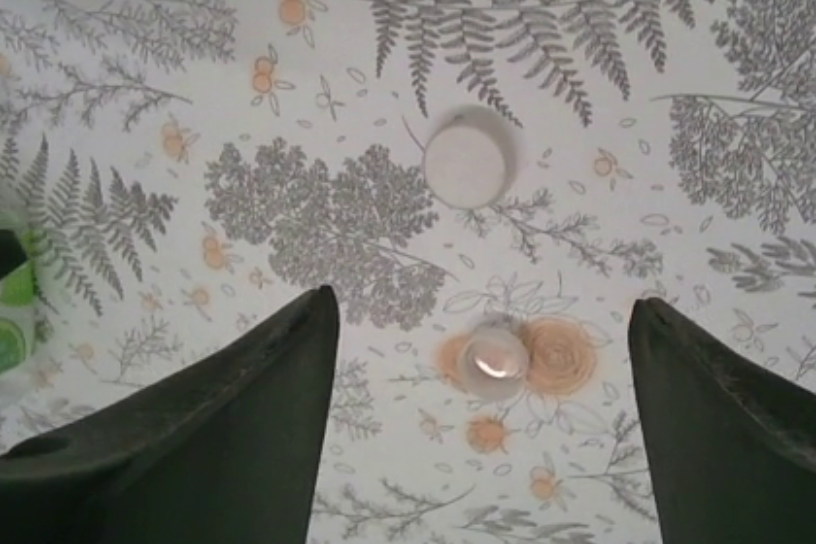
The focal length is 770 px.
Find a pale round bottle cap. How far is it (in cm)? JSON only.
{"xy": [463, 156], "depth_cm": 32.9}
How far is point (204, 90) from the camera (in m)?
0.368
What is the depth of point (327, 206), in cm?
36.7
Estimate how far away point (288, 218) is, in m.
0.374
